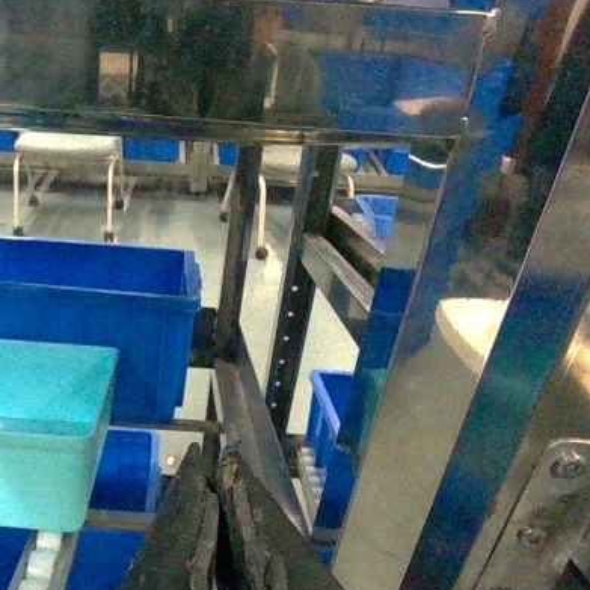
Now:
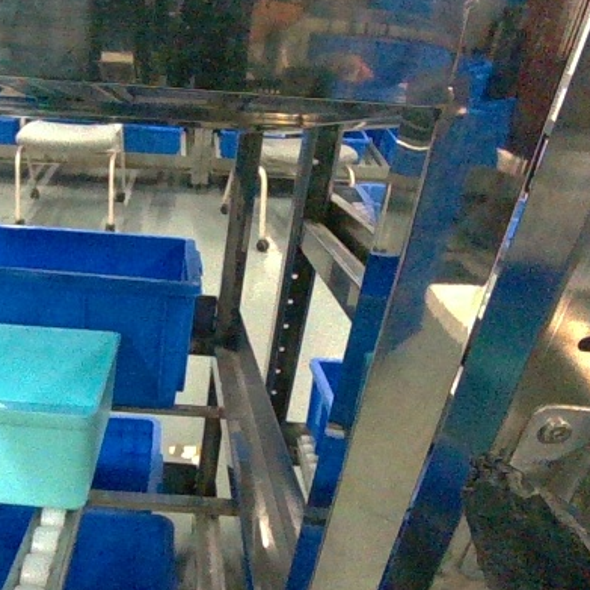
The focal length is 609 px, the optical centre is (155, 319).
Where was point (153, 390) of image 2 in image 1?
[151, 404]
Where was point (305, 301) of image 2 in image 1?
[305, 313]
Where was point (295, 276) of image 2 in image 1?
[295, 288]
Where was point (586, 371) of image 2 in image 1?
out of view
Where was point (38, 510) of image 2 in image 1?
[34, 533]
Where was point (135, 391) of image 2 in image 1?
[133, 406]
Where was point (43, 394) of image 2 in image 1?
[39, 410]
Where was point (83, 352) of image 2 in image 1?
[81, 367]
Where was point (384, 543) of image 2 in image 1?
[391, 582]
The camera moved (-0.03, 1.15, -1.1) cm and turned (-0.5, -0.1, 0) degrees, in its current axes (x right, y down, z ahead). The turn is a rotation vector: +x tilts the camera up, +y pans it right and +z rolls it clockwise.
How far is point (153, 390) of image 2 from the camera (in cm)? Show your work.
Same point in image 1: (151, 404)
Lens distortion: small
Corrected for the turn = (151, 404) rotated by (0.5, 0.1, 0) degrees = (152, 399)
Disparity in y = 399 - 390 = 9 px, too small to triangulate
Depth by eye ≈ 79.6 cm
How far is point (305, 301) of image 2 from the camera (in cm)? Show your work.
Same point in image 1: (305, 313)
Lens distortion: small
Corrected for the turn = (305, 313) rotated by (0.5, 0.1, 0) degrees = (306, 308)
Disparity in y = 308 - 301 = 7 px, too small to triangulate
Depth by eye ≈ 100.8 cm
